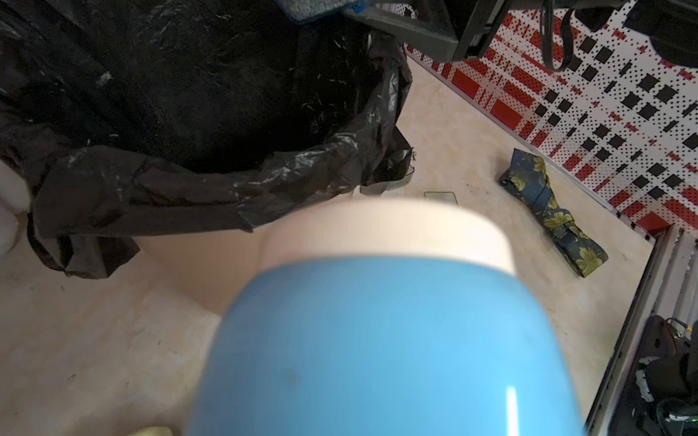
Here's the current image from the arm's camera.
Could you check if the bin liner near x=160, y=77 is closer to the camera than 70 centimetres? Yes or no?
Yes.
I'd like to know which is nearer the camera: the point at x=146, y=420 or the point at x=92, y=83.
The point at x=92, y=83.
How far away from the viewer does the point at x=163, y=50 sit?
Approx. 29.4 centimetres.
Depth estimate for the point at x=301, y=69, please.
Approx. 30.9 centimetres.
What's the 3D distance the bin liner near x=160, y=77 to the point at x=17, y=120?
Approx. 17.1 centimetres.
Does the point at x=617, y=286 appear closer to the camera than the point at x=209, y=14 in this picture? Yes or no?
No.
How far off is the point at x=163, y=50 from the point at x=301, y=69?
Approx. 11.5 centimetres.
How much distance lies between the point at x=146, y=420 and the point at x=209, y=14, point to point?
Approx. 36.7 centimetres.
